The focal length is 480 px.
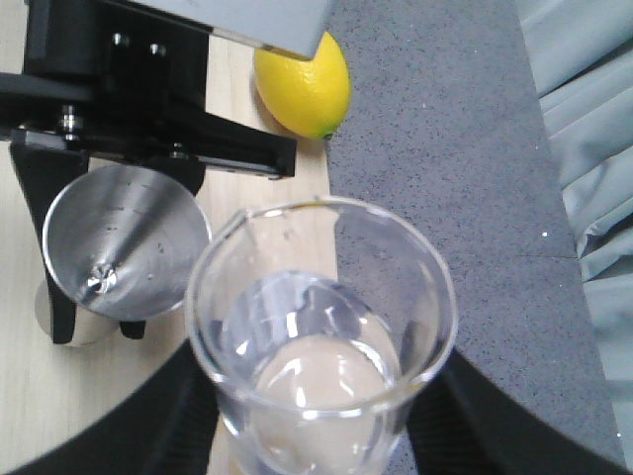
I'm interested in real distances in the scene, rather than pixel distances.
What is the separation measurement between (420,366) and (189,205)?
9.6cm

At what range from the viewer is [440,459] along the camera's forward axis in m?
0.06

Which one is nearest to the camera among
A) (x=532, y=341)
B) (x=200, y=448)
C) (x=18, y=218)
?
(x=200, y=448)

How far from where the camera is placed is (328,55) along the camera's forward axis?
330mm

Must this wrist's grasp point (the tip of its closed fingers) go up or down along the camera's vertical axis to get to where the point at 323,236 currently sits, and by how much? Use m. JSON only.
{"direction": "up", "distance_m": 0.030}

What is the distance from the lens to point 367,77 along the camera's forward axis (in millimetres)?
465

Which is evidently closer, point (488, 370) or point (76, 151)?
point (76, 151)

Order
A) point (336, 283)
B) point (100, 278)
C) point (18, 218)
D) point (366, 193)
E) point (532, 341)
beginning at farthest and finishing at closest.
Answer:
1. point (532, 341)
2. point (366, 193)
3. point (18, 218)
4. point (100, 278)
5. point (336, 283)

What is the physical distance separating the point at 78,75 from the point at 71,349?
0.16 m

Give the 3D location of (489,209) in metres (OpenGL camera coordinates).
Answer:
(0.174, 0.019, -0.500)

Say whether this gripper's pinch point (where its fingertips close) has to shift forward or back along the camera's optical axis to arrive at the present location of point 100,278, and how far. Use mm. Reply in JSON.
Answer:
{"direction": "forward", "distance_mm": 36}

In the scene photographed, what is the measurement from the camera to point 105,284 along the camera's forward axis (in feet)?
0.50

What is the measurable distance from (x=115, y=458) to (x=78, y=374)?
227 mm

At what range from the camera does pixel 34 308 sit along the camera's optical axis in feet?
0.85

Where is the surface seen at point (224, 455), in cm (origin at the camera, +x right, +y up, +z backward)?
(-1.3, -3.0, -6.5)

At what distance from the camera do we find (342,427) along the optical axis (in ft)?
0.30

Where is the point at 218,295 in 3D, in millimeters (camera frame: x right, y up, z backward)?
(-21, -14, -102)

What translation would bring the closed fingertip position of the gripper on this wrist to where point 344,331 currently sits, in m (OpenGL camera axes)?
(0.006, 0.004, -0.012)

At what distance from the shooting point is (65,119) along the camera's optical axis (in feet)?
0.55

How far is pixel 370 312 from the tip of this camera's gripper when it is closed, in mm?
21

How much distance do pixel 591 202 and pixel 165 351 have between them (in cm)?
48.0

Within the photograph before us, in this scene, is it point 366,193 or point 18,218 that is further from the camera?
point 366,193

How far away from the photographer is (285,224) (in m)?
0.12

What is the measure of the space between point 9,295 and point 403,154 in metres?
0.33

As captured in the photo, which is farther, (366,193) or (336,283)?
(366,193)

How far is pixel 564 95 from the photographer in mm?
586

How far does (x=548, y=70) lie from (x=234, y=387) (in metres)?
0.64
